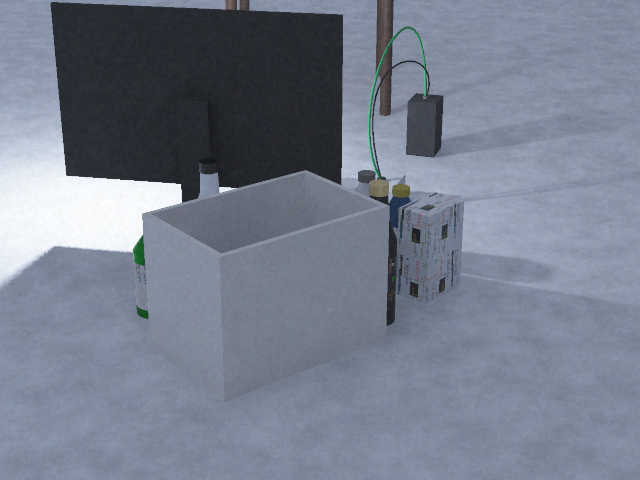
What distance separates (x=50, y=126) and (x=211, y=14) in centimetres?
96.4

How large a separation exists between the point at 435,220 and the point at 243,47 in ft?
1.466

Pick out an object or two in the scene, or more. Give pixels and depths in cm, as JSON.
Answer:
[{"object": "monitor", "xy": [198, 93], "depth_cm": 197.5}]

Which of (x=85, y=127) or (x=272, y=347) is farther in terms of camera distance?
(x=85, y=127)

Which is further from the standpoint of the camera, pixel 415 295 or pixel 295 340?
pixel 415 295

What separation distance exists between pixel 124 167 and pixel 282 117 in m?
0.317

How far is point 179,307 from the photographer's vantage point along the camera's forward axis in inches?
63.50

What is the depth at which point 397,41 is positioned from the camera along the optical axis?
140.89 inches

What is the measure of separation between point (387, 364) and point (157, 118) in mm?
649

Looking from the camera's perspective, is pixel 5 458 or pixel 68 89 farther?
pixel 68 89

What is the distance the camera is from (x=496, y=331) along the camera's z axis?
5.810 ft

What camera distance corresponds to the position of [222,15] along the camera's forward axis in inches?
75.26

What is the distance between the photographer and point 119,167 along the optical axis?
2.060 metres

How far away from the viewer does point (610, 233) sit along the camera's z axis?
2.136 metres

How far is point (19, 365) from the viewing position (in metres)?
1.670

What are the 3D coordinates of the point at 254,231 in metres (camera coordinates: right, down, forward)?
(-0.102, -0.013, 1.766)

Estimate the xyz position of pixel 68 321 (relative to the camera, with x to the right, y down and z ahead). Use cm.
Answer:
(-40.0, 13.0, 180.0)

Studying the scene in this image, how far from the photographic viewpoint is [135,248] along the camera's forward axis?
5.844ft
